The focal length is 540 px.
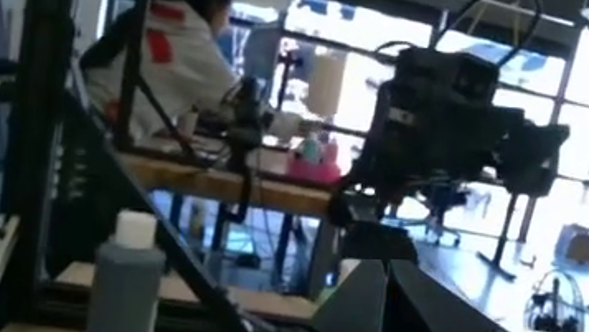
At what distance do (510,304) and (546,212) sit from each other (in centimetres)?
136.5

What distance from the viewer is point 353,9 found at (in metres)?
4.297

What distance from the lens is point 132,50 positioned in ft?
5.273

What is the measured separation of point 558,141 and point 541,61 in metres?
4.304

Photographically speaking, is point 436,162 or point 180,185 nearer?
point 436,162

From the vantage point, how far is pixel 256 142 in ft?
4.700

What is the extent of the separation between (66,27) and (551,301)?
249.7 centimetres

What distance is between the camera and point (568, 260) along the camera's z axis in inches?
156.49

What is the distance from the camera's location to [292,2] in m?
4.329

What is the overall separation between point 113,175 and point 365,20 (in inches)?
157.82

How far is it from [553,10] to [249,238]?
10.407ft

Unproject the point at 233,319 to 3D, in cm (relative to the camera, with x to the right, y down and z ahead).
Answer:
(-6.2, 15.9, 55.8)

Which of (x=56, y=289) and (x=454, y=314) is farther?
(x=56, y=289)

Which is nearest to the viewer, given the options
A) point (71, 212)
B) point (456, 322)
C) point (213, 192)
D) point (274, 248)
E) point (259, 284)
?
point (456, 322)

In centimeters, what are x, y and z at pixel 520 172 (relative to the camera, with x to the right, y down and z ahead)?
(19.4, 0.6, 44.6)

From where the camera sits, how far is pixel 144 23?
5.298ft

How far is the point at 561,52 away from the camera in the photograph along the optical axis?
4245 millimetres

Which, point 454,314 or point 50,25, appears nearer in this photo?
point 454,314

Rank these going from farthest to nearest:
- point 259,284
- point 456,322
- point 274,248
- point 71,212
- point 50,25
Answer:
1. point 274,248
2. point 259,284
3. point 71,212
4. point 50,25
5. point 456,322

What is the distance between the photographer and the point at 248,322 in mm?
569

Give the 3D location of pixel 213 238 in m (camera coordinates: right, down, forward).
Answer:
(-0.416, 0.382, 2.846)

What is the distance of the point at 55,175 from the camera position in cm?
53.4

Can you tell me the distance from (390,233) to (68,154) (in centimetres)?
33.0
